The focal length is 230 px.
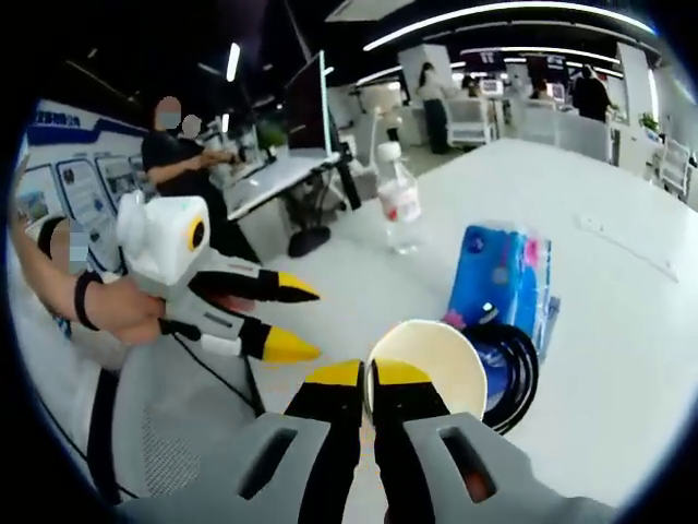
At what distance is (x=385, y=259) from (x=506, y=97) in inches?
139.53

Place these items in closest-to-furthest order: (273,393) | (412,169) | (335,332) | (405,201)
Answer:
1. (273,393)
2. (335,332)
3. (405,201)
4. (412,169)

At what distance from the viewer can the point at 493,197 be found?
446 millimetres

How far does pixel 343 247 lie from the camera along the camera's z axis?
17.63 inches

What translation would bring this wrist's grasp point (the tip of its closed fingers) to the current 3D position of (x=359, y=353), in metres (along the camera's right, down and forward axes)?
(-0.012, 0.061, 0.127)

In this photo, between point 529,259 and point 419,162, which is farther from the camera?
point 419,162

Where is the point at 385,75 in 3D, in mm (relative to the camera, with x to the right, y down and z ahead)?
(497, -3508, 3545)

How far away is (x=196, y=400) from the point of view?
0.682 ft

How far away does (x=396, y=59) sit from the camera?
3246mm

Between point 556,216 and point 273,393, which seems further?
point 556,216

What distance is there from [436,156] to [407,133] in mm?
980

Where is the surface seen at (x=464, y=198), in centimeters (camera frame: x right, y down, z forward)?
(23.3, -12.6, 47.4)

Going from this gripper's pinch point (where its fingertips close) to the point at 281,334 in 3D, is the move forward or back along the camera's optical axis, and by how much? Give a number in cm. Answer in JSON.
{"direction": "forward", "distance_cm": 3.7}

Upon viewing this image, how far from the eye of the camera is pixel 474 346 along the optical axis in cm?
18.5

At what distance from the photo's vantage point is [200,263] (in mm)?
174

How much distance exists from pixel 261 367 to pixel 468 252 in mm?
296

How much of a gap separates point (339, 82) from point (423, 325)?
5079mm

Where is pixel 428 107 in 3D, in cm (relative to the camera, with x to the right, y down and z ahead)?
(98.7, -213.7, 278.2)

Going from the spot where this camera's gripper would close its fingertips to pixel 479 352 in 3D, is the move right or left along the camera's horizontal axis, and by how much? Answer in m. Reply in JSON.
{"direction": "right", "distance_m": 0.099}

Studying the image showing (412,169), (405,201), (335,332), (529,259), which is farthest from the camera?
(412,169)

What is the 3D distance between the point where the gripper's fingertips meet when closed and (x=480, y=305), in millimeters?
137

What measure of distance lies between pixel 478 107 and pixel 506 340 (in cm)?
258.4

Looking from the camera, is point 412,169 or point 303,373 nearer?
point 303,373

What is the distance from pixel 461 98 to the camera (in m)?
1.89

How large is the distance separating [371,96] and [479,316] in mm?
4951

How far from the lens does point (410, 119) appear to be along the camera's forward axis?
3499 millimetres

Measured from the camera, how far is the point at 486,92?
2286 mm
